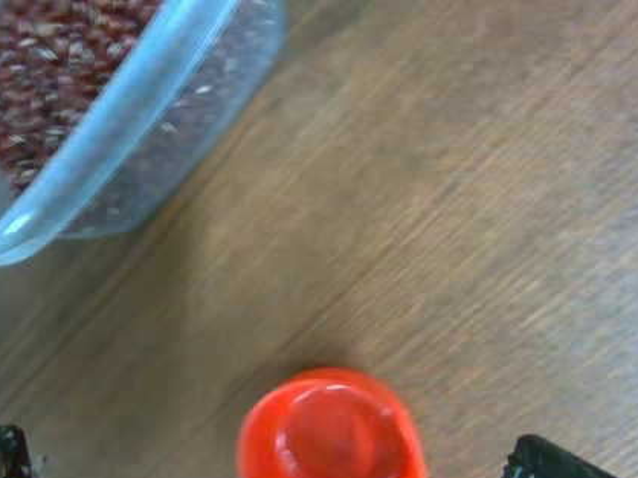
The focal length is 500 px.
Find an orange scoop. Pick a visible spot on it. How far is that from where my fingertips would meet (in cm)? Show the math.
Where the fingertips would meet: pixel (272, 456), depth ~ 9.5 cm
Orange scoop: pixel (330, 458), depth ~ 18.0 cm
Ahead = object depth - fingertip depth = 18.0 - 9.5 = 8.5 cm
Right of the fingertips ~ 2.1 cm
Down from the fingertips ~ 3.3 cm
Distance = sqrt(ahead**2 + right**2 + down**2) = sqrt(8.5**2 + 2.1**2 + 3.3**2) = 9.4 cm
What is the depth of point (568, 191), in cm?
15.6
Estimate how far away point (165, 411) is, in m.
0.211
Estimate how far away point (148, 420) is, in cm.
21.5
